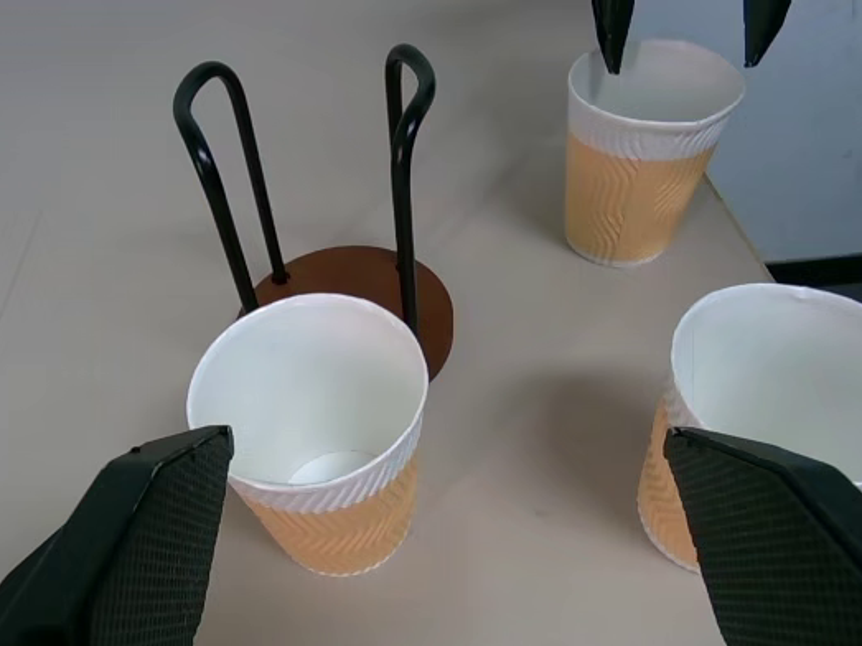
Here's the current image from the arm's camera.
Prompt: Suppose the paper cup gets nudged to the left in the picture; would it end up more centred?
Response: yes

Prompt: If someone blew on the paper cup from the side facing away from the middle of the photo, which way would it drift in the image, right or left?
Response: left

